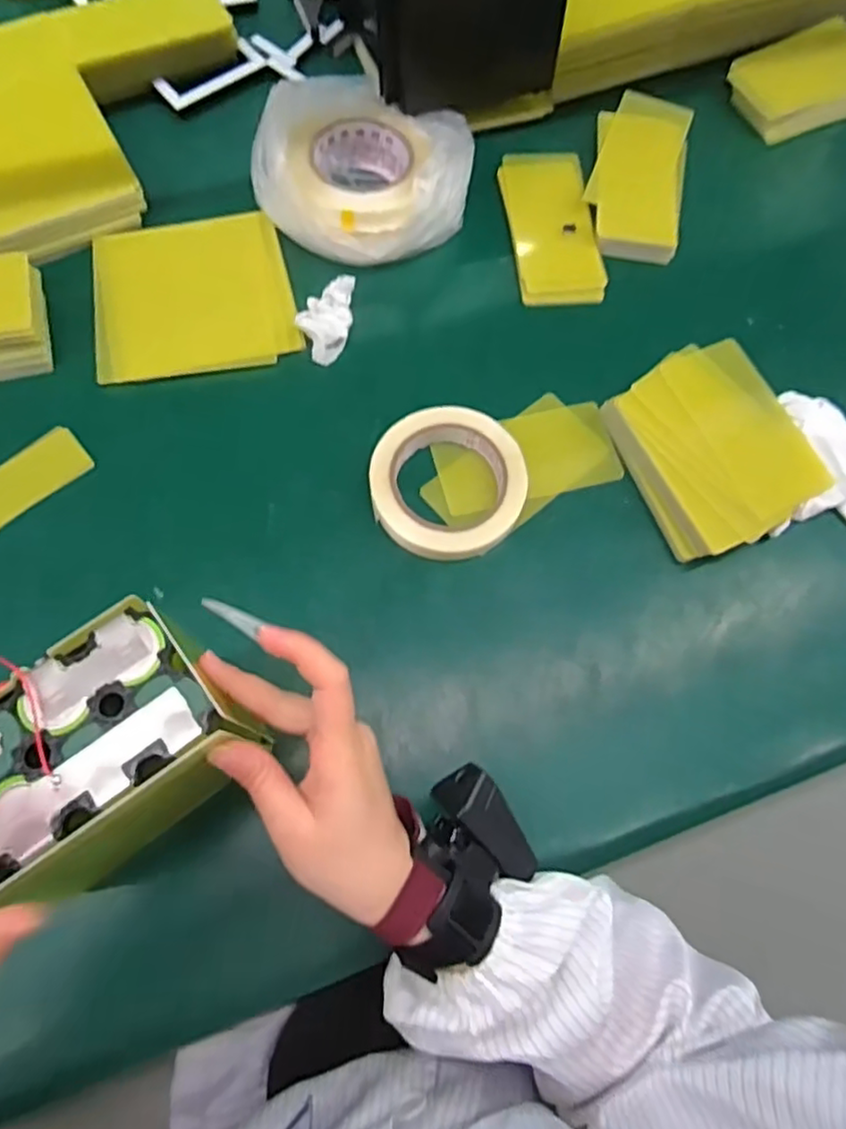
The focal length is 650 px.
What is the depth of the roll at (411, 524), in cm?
47.5
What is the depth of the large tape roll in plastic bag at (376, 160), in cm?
53.7
